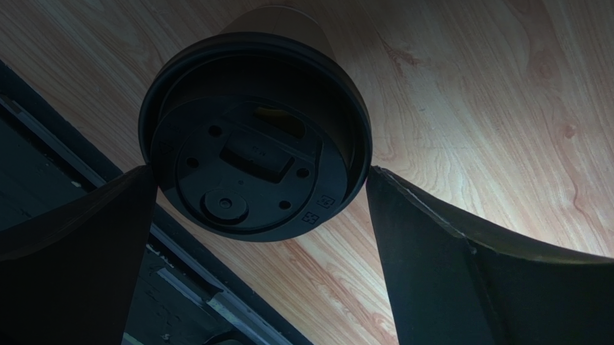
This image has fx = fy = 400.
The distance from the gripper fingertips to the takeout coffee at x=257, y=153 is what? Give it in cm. 1.6 cm
